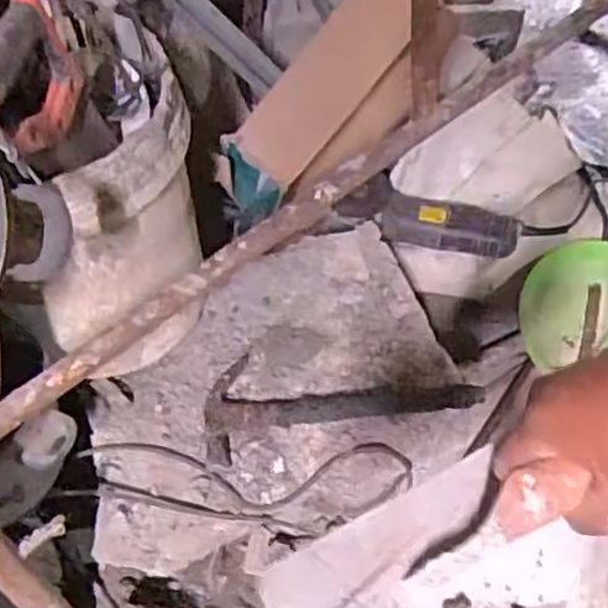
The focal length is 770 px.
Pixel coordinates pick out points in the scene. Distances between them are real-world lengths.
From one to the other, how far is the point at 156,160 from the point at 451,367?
0.449 metres

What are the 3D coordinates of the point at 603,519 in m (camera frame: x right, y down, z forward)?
(0.154, 0.111, 0.398)

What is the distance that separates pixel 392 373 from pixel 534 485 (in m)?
0.549

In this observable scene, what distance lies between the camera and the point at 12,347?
2.670ft

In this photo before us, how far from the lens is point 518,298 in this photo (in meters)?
1.138

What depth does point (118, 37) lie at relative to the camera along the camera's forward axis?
82.6 centimetres

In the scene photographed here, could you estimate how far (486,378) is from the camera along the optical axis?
1.087 meters

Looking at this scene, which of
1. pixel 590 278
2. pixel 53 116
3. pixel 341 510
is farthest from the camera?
pixel 590 278

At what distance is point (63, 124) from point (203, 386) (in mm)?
375

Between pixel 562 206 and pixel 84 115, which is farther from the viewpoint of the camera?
pixel 562 206

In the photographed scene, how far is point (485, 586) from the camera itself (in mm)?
438

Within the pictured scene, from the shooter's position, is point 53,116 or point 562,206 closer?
point 53,116

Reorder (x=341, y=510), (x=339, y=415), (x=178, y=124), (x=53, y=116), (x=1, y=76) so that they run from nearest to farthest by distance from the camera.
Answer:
(x=1, y=76), (x=53, y=116), (x=178, y=124), (x=339, y=415), (x=341, y=510)

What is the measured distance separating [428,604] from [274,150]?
2.618ft

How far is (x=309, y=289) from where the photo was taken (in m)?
0.990

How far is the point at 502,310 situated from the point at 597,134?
1.426ft

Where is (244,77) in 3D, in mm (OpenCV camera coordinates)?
(-82, -307, 1056)

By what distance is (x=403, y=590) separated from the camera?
0.434m

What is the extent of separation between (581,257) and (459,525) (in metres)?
0.776

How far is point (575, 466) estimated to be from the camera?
1.313 feet

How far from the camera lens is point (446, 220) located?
109.0 centimetres

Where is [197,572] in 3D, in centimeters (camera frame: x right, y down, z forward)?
(-13.4, 33.7, 94.6)

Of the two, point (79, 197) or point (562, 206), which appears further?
point (562, 206)
